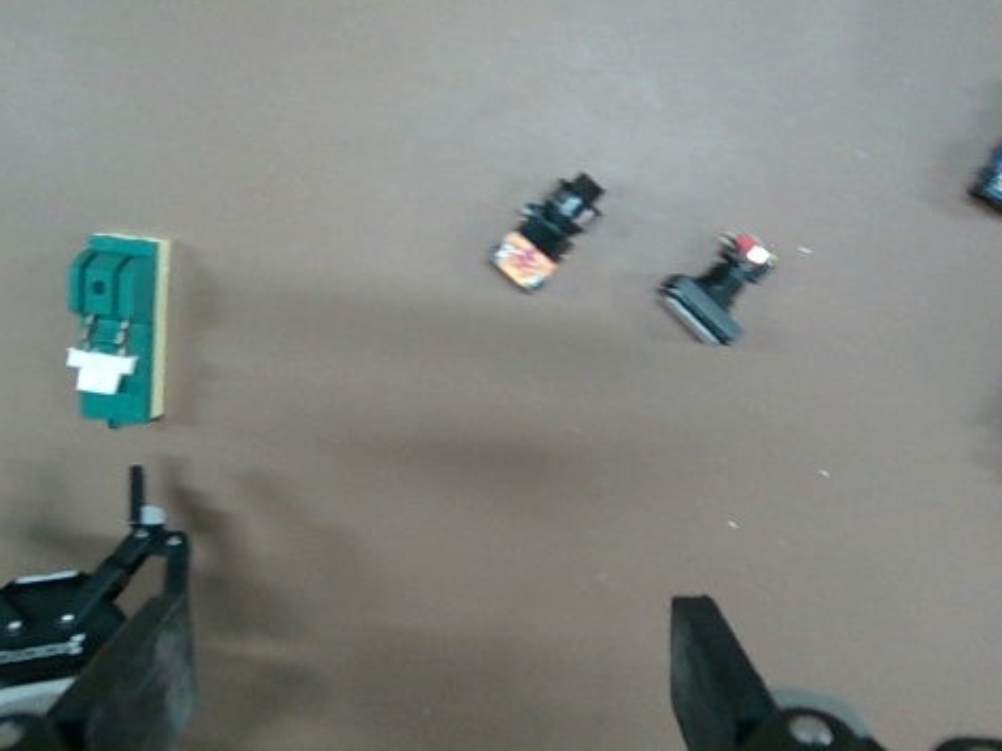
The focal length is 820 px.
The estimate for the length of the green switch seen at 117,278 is 0.124 meters.
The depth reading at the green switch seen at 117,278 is 0.500 meters.
